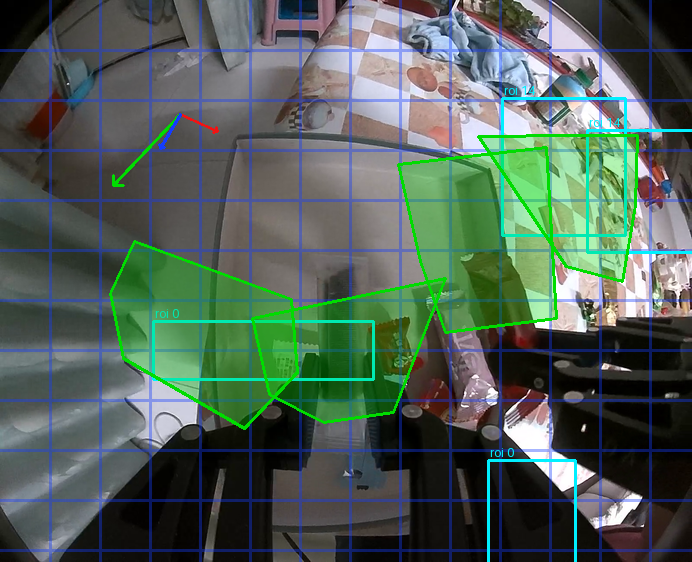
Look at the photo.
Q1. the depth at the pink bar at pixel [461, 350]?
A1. 17.0 cm

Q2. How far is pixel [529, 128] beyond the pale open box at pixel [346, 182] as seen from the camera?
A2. 5.0 cm

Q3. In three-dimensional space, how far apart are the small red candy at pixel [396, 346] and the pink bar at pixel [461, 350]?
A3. 4.9 cm

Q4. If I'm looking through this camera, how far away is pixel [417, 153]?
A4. 17.3 cm

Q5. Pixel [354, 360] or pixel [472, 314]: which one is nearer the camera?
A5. Pixel [354, 360]

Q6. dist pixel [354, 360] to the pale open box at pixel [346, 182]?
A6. 13.6 cm

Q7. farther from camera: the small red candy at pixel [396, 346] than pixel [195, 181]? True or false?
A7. False

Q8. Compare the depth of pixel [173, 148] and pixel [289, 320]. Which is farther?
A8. Pixel [173, 148]

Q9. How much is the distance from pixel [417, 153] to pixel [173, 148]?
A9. 97.8 cm

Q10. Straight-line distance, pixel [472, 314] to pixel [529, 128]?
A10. 29.1 cm

